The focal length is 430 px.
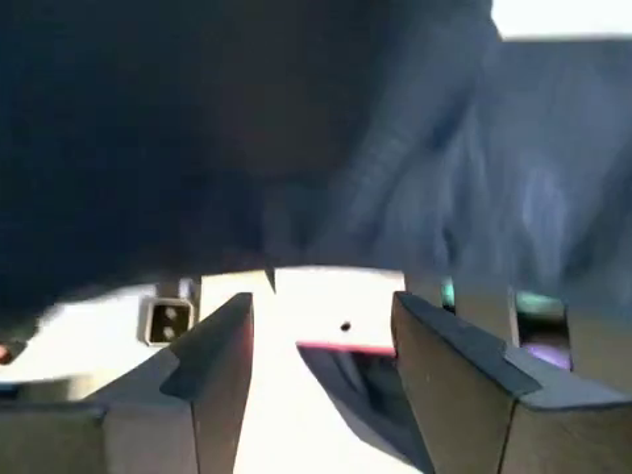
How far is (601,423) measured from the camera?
0.156 feet

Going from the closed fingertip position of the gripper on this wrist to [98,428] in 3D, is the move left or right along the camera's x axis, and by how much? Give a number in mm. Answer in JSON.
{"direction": "left", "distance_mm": 21}

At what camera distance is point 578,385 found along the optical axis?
0.064 meters

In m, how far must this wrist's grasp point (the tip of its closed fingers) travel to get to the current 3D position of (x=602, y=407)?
0.068

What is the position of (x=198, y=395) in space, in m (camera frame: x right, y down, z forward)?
(-0.017, 0.022, 0.058)

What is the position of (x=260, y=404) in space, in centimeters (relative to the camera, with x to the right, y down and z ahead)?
(-4.5, 13.4, 33.7)

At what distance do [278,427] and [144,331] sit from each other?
0.159 metres

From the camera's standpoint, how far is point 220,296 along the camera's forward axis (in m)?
0.400

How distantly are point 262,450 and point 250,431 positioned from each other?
1.9 centimetres

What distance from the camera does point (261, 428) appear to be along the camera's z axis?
33.2cm

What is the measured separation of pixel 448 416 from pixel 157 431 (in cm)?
5.6

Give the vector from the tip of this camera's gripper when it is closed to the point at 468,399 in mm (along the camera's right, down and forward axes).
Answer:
(22, 8, -37)

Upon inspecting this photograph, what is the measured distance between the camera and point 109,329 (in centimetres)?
39.3

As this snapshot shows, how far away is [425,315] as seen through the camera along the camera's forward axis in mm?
91

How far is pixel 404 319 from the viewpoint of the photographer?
0.320ft

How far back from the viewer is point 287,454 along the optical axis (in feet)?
1.015

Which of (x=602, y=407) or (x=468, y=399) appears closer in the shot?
(x=602, y=407)

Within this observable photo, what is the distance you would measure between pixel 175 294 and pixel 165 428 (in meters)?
0.386

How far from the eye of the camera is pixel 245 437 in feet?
1.126

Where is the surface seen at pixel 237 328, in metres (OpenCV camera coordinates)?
(-0.015, 0.018, 0.082)

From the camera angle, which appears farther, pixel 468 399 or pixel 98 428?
pixel 468 399
